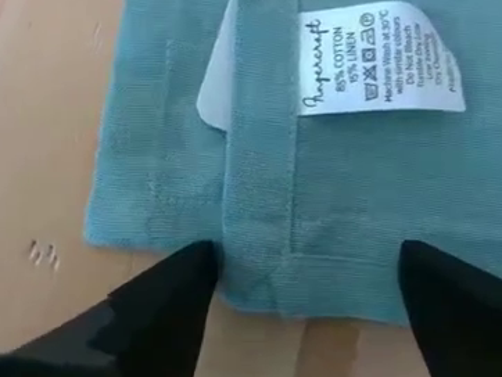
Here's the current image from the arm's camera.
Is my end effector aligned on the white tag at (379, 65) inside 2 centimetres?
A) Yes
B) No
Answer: B) No
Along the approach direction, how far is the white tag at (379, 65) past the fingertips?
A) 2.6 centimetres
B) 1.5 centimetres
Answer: B) 1.5 centimetres
